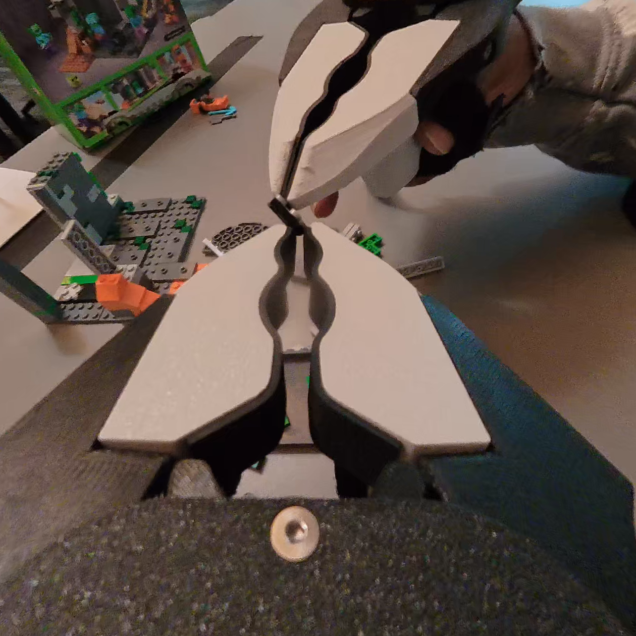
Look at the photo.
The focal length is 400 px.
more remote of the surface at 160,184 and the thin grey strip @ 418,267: surface at 160,184
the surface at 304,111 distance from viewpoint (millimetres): 140
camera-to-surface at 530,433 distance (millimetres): 71
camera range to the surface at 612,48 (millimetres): 183
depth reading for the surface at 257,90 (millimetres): 446
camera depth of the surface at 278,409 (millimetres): 78
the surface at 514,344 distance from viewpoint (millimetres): 230
